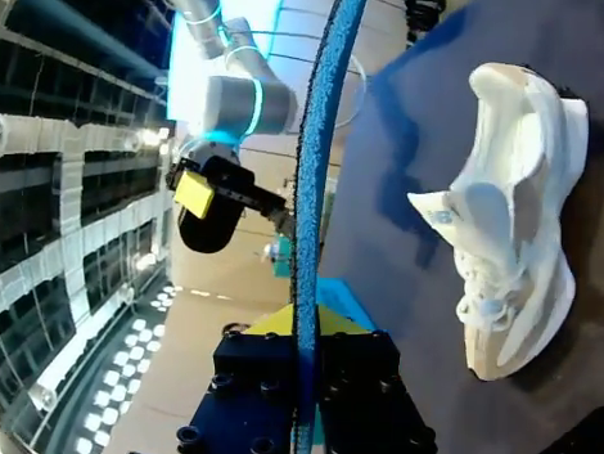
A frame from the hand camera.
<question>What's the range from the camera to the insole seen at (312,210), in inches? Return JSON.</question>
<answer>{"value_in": 2.9}</answer>
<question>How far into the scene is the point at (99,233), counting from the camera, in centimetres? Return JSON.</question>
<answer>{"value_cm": 460.1}</answer>
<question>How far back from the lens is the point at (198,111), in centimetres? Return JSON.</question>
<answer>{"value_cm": 39.2}</answer>
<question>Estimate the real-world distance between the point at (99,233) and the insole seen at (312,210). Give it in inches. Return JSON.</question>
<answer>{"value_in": 245.7}</answer>
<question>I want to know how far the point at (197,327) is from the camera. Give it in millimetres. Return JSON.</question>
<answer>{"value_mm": 2552}</answer>
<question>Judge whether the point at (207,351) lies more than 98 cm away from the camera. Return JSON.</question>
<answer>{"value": true}</answer>
